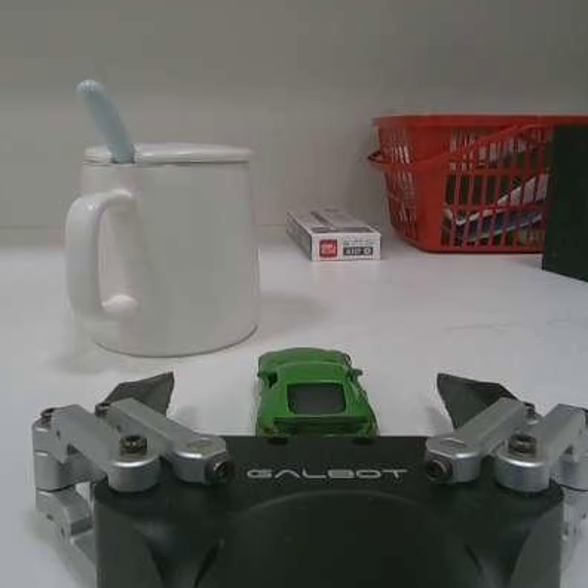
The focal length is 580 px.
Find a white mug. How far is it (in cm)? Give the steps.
Location: (161, 229)
Endpoints: (161, 144), (161, 355)
Size in pixels = 355 - 144 = 211 px
Physical size: about 9.7 cm
Distance from the camera = focal length * physical size / size in pixels = 580 * 9.7 / 211 = 26.7 cm
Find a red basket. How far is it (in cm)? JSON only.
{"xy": [465, 174], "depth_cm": 46.8}
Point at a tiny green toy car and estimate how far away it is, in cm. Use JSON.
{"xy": [312, 395], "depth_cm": 19.7}
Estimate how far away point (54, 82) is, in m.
0.60
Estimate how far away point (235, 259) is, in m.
0.28
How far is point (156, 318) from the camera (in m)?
0.27
